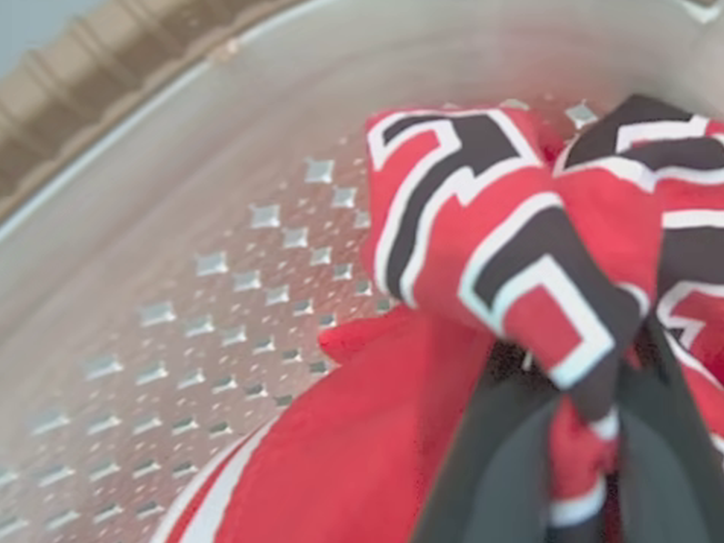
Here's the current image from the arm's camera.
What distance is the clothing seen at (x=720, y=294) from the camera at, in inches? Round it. The camera is 4 in from the clothing seen at (x=720, y=294).
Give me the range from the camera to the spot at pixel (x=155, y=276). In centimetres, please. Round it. Around 14 cm.
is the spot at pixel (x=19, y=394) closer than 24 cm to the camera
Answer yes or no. yes
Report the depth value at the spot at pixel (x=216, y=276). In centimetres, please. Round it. It's 15 cm away.
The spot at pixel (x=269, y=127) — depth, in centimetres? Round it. I'd estimate 13 cm.
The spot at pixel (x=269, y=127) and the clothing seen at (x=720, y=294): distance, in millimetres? About 75 mm.
